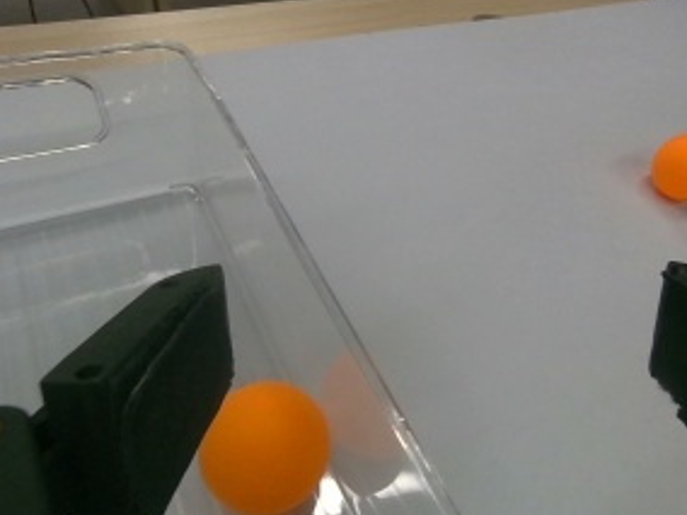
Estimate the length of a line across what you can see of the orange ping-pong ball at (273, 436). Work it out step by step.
Actual span: about 3.9 cm
Endpoints: (236, 510), (297, 389)
Span in the image = sqrt((297 - 236)^2 + (510 - 389)^2) = 136 px
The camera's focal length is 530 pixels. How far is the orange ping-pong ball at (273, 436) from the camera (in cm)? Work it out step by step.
Depth = focal length * actual span / span in the image = 530 * 3.9 / 136 = 15.2 cm
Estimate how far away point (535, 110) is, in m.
0.368
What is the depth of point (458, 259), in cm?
26.6
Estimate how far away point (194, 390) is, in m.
0.078
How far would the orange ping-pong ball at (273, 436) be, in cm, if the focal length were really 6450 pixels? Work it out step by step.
Depth = focal length * actual span / span in the image = 6450 * 3.9 / 136 = 185.0 cm
